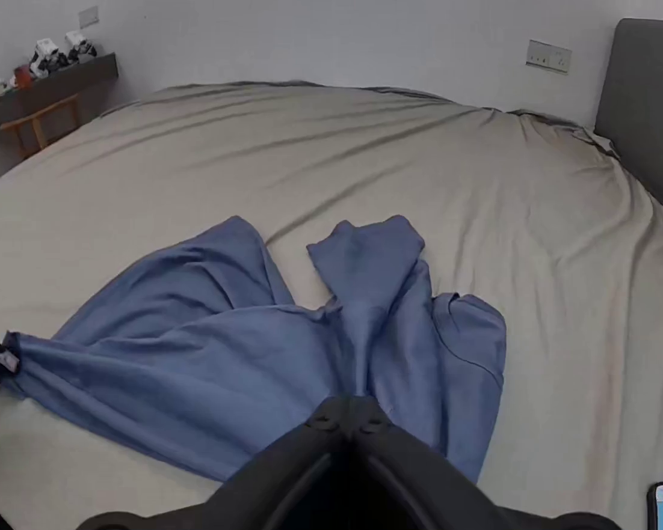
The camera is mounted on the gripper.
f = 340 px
Depth-wise, of pixel x=186, y=493 and pixel x=286, y=219, the nearer is pixel x=186, y=493.
Depth-wise, of pixel x=218, y=435 and pixel x=60, y=155, the nearer is pixel x=218, y=435.
Depth-wise, of pixel x=432, y=181 and pixel x=100, y=111, the nearer is pixel x=432, y=181.
